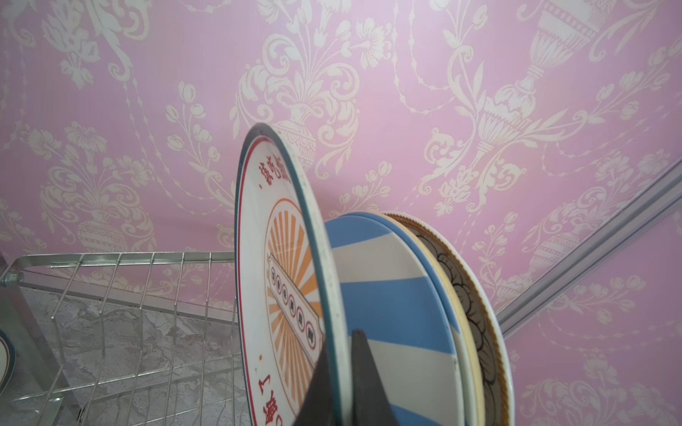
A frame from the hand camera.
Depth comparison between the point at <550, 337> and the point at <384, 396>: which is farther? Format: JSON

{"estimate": "point at <550, 337>"}

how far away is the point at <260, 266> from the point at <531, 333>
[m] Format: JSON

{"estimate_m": 0.664}

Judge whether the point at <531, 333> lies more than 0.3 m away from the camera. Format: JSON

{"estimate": true}

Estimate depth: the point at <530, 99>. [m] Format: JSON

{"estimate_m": 0.335}

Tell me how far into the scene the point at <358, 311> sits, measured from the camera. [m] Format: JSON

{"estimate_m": 0.174}

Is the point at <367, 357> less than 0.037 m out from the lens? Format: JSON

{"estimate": false}

